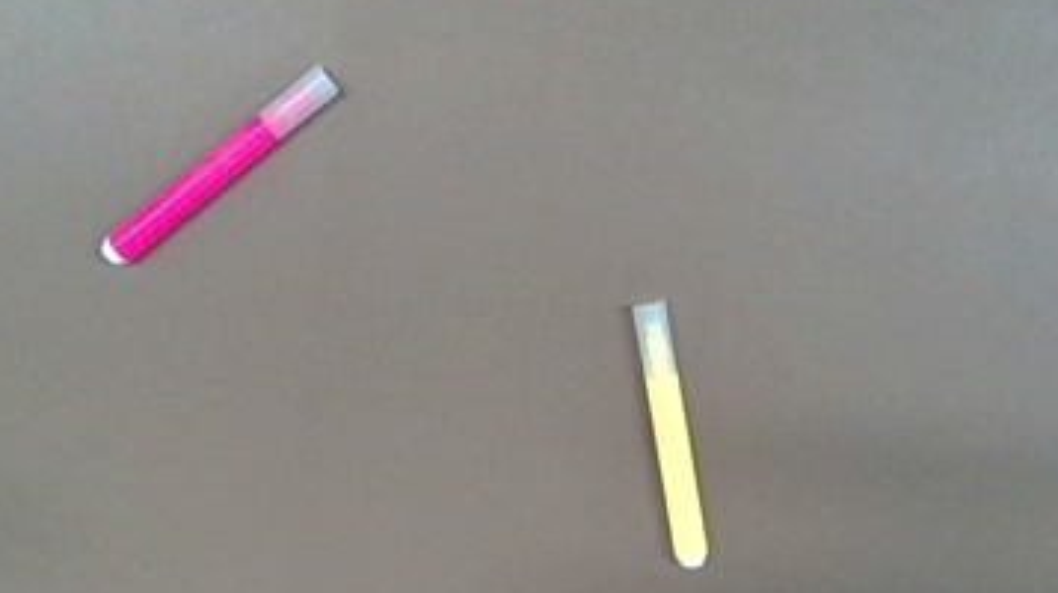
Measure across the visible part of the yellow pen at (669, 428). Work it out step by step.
Actual size ~ 13.2 cm
Edge pixels: (649, 305), (693, 568)
Apparent size = sqrt((693 - 649)**2 + (568 - 305)**2) = 267 px
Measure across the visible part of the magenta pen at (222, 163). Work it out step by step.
Actual size ~ 13.2 cm
Edge pixels: (107, 259), (327, 78)
Apparent size = sqrt((327 - 107)**2 + (259 - 78)**2) = 285 px
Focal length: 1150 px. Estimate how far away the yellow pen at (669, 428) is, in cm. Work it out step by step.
Depth = focal length * actual size / apparent size = 1150 * 13.2 / 267 = 56.9 cm
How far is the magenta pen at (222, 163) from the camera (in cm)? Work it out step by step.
Depth = focal length * actual size / apparent size = 1150 * 13.2 / 285 = 53.3 cm
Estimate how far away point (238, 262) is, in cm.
54.6
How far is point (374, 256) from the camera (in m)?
0.54
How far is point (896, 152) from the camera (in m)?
0.53
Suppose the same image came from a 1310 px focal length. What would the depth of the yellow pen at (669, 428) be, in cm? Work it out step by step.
Depth = focal length * actual size / apparent size = 1310 * 13.2 / 267 = 64.8 cm
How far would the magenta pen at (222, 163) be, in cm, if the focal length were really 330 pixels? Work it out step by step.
Depth = focal length * actual size / apparent size = 330 * 13.2 / 285 = 15.3 cm
